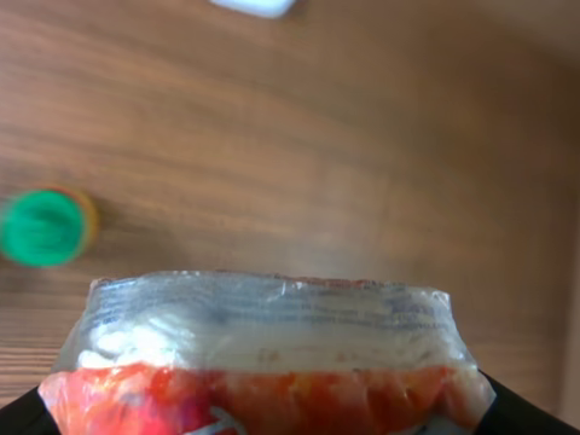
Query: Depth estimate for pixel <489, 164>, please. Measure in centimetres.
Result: 61.7 cm
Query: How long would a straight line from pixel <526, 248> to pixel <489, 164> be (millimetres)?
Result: 165 mm
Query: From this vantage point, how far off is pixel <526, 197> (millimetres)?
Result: 664 mm
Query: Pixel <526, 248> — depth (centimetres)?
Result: 66.6 cm
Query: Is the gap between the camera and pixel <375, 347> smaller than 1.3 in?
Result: no
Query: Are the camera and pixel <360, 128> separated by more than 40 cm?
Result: yes
